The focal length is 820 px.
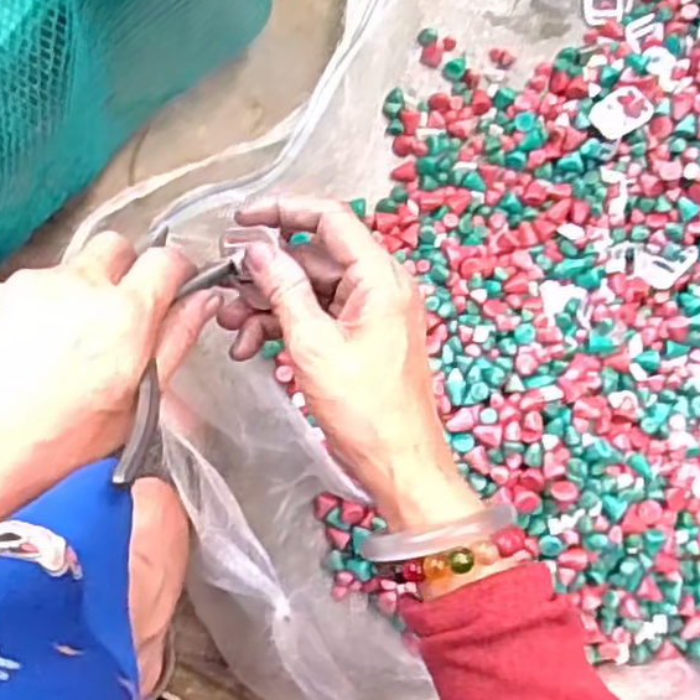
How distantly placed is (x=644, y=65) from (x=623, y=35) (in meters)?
0.031

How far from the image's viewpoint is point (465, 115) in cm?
56.7

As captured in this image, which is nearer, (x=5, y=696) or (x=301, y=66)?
(x=5, y=696)

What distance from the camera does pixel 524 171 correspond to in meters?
0.573

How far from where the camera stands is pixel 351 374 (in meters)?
0.314

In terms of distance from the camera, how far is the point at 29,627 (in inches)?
8.83

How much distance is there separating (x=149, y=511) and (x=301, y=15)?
13.63 inches

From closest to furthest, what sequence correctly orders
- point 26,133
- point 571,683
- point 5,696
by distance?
point 5,696 → point 571,683 → point 26,133

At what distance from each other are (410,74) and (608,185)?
15.8 cm

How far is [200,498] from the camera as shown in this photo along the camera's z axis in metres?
0.466

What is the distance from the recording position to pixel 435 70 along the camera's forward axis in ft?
1.862

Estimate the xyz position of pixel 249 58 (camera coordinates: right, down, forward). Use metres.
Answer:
(-0.068, -0.196, 0.549)

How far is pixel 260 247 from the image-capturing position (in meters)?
0.343

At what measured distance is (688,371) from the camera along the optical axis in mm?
560

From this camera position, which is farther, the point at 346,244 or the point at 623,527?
the point at 623,527

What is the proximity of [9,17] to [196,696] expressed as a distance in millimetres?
405

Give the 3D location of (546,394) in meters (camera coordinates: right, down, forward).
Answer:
(0.123, 0.028, 0.515)

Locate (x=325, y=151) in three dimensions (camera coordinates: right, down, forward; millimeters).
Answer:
(-17, -132, 544)

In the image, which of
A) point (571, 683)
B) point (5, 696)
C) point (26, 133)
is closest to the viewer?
point (5, 696)

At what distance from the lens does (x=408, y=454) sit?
315 millimetres

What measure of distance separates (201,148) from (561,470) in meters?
0.310

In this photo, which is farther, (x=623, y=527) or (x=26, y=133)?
(x=623, y=527)

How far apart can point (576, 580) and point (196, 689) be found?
248mm
